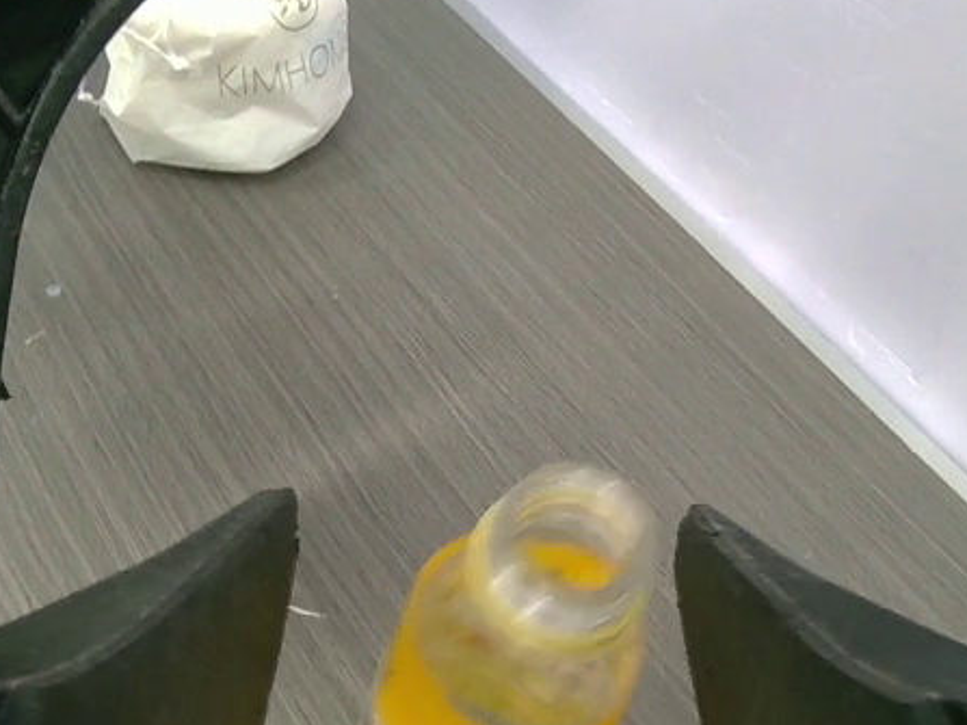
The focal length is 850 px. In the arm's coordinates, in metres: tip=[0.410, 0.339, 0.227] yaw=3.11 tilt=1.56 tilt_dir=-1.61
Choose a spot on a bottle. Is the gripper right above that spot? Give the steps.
Bottle: at (515, 654)
Spot straight below the gripper: (455, 588)
Offset right in the picture ≈ 0.012 m
Offset up in the picture ≈ -0.014 m
Picture right, in the arm's axes = (cos(yaw), sin(yaw)) = (cos(3.11), sin(3.11)) = (-1.000, 0.032)
Picture up, in the arm's axes = (-sin(yaw), cos(yaw)) = (-0.032, -1.000)
Move = offset right × picture right + offset up × picture up = 0.012 × (-1.000, 0.032) + (-0.014) × (-0.032, -1.000) = (-0.012, 0.014) m
Target = tip + move = (0.410, 0.339) + (-0.012, 0.014) = (0.398, 0.353) m
Length of the move = √((-0.012)² + 0.014²) = 0.018 m
Lined up (within 0.02 m)? 0.018 < 0.02, so yes
